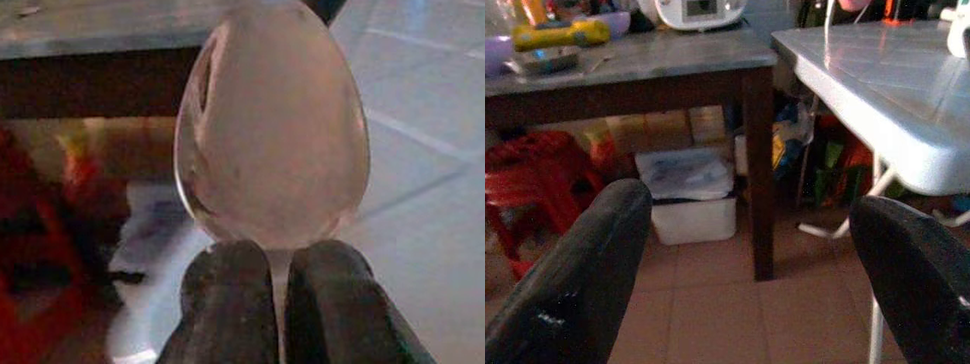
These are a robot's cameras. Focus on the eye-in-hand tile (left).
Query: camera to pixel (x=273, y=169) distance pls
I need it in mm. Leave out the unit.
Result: 129
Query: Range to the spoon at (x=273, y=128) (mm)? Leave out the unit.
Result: 130
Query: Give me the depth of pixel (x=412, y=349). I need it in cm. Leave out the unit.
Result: 6.7
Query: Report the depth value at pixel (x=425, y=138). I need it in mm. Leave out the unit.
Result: 248
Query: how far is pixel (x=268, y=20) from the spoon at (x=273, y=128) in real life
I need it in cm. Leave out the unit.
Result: 2.8
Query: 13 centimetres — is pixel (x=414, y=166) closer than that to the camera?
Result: Nope
